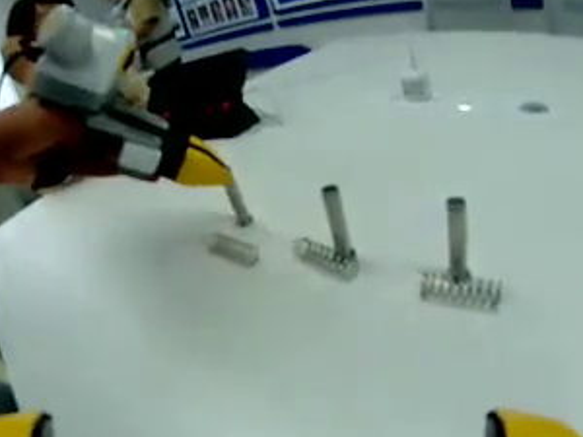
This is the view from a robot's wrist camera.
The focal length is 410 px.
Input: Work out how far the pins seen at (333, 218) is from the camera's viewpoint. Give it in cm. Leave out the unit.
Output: 27.7
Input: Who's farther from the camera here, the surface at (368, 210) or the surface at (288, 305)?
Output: surface at (368, 210)
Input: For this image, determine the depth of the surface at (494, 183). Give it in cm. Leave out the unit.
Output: 32.7
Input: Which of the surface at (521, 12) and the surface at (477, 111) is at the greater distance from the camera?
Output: surface at (521, 12)
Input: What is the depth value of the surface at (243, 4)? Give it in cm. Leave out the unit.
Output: 290.7
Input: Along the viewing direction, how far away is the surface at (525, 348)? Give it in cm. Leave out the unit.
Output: 18.8
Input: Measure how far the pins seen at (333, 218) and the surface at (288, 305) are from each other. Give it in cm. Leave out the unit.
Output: 6.6
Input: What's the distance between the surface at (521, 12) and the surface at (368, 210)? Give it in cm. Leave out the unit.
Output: 204.2
